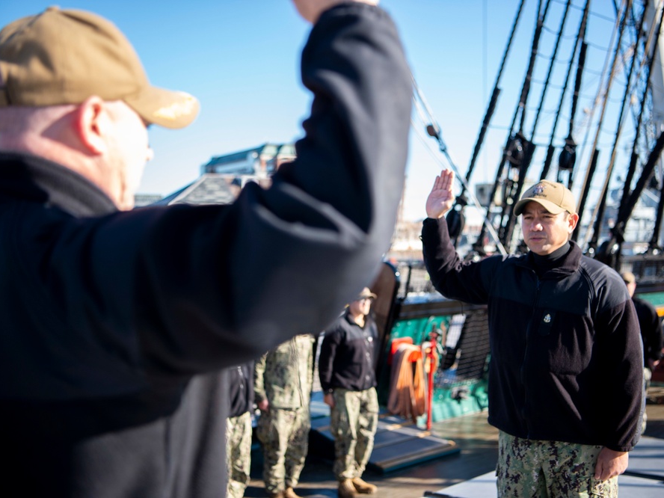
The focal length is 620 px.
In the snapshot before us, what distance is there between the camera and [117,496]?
2.83ft

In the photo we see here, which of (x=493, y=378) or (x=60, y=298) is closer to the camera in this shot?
(x=60, y=298)

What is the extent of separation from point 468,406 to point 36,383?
7.58m

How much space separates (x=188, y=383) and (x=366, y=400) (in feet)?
15.4

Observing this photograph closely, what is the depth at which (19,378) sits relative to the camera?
0.81m

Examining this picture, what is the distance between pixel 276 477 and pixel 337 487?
2.39 ft

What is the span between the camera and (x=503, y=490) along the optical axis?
2905 millimetres

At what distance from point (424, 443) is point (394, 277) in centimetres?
176

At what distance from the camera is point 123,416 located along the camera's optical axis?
842 mm

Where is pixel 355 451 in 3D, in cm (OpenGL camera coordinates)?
(20, -176, -536)

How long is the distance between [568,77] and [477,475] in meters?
9.17

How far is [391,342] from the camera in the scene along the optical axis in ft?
23.6

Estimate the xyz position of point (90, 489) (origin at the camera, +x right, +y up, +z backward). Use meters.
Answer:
(-0.33, -0.33, -0.84)

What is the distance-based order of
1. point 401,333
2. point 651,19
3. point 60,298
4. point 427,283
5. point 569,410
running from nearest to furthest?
point 60,298
point 569,410
point 401,333
point 427,283
point 651,19

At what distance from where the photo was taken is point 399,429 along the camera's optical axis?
22.1 ft

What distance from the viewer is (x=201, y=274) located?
691 millimetres

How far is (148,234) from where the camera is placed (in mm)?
712

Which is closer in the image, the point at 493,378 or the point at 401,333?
the point at 493,378

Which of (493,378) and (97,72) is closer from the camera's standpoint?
(97,72)

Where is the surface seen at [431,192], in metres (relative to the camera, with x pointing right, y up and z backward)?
(0.48, 0.27, -2.98)

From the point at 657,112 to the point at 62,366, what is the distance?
61.8 feet

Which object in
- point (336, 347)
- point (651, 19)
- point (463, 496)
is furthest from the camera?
point (651, 19)

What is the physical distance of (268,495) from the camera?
16.4 ft
